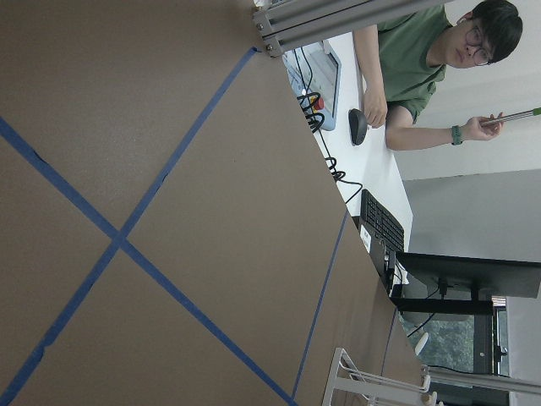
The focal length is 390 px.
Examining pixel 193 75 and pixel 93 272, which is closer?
pixel 93 272

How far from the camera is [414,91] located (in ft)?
4.913

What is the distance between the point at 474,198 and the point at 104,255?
2374 mm

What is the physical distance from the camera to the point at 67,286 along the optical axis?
31.2 centimetres

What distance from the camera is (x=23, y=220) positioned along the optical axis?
0.942 feet

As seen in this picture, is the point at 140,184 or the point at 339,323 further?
the point at 339,323

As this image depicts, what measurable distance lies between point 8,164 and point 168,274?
17.8 centimetres

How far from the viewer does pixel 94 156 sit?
0.339m

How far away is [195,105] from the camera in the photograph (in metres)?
0.452

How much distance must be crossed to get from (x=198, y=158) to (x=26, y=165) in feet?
0.617

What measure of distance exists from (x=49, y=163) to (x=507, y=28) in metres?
1.318

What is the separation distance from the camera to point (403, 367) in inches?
43.89

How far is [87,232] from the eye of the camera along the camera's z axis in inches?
12.97

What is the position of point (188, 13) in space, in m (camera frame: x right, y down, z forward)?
(-0.095, -0.219, 0.450)

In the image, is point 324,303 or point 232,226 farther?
point 324,303

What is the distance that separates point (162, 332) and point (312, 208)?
1.208ft

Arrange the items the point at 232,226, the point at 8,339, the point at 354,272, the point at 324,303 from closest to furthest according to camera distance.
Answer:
the point at 8,339 → the point at 232,226 → the point at 324,303 → the point at 354,272

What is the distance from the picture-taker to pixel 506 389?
45.77 inches

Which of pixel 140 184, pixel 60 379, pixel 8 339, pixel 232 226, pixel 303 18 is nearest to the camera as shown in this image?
pixel 8 339

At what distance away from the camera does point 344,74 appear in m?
1.144

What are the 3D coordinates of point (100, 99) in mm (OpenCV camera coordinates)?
(-151, -94, 348)

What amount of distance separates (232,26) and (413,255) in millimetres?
712

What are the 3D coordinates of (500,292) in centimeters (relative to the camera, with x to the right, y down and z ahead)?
(67.1, 25.5, 114.9)
